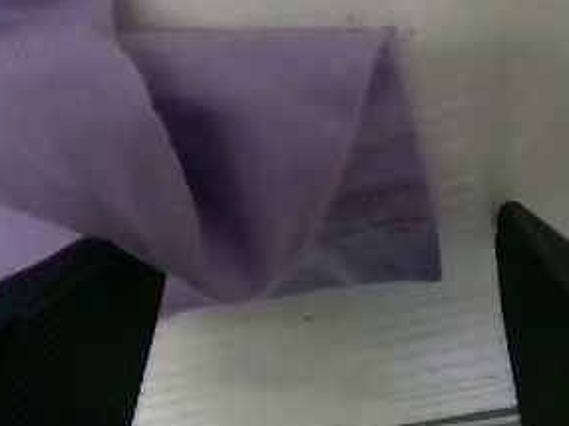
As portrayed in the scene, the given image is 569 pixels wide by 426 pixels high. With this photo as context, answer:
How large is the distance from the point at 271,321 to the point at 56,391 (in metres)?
0.07

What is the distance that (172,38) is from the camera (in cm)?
12.7

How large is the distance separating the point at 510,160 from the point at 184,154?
0.189ft

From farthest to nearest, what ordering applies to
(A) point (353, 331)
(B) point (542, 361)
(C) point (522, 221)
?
(A) point (353, 331), (C) point (522, 221), (B) point (542, 361)

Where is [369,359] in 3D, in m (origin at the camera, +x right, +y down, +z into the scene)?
(0.019, 0.032, 0.174)

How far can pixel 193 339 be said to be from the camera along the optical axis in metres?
0.17

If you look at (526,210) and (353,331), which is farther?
(353,331)

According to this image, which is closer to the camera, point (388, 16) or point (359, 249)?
point (388, 16)

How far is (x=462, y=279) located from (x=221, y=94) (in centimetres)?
6.3

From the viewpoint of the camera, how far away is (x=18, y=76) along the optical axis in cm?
12.0

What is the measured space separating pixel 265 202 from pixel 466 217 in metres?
0.04

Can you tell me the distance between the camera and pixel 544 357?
0.363 feet

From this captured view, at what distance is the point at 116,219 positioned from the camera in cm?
12.8

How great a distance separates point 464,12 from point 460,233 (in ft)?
0.15

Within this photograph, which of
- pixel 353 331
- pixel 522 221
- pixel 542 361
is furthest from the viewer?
pixel 353 331

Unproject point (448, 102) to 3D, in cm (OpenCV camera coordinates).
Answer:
(2.8, -1.9, 13.1)

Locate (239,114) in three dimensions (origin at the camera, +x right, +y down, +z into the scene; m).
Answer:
(-0.007, -0.016, 0.130)

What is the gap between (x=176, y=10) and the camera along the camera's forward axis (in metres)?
0.13

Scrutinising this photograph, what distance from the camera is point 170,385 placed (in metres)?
0.18

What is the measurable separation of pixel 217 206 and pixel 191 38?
0.095 ft

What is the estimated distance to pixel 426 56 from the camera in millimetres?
126

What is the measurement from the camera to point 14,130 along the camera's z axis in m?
0.12
